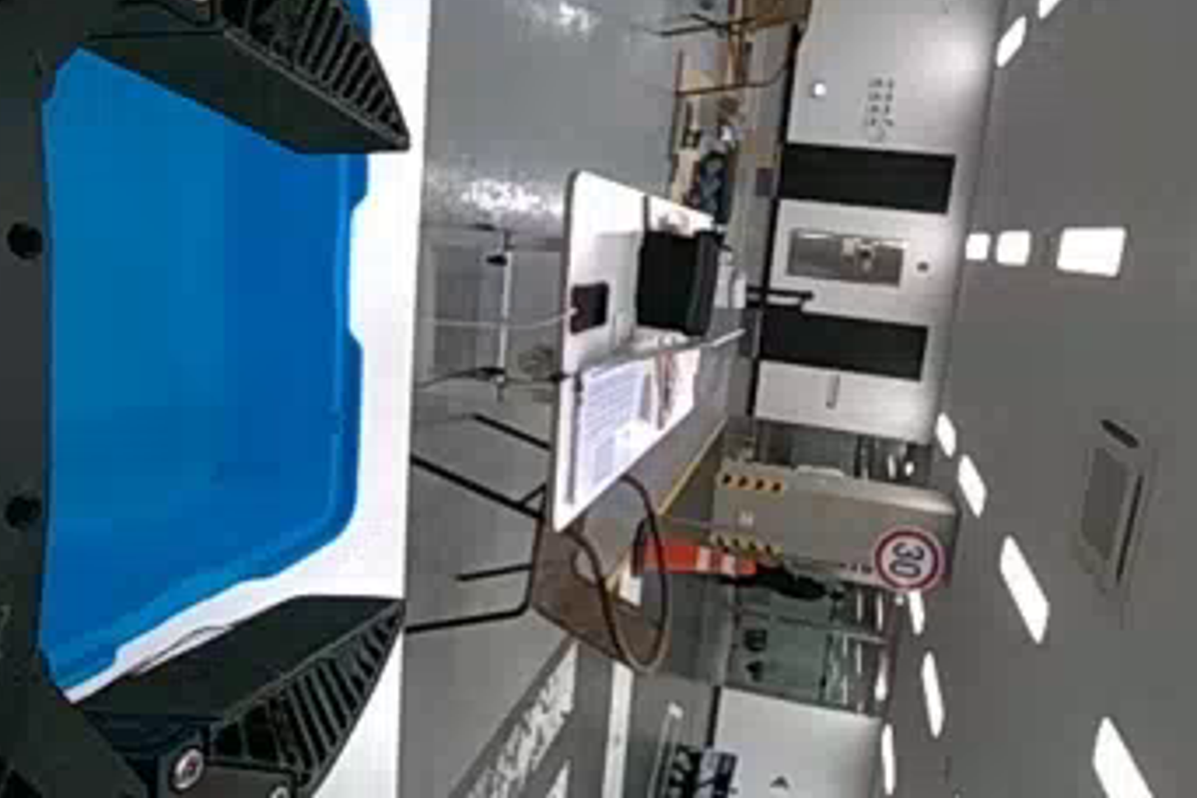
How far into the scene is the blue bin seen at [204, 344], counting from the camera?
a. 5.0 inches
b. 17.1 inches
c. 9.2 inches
b.

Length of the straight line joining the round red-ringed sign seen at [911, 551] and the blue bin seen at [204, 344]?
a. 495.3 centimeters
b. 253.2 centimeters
a.

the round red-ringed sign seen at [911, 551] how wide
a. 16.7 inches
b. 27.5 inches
a.

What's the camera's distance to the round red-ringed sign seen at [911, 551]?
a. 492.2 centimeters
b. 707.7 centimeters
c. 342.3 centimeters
a.

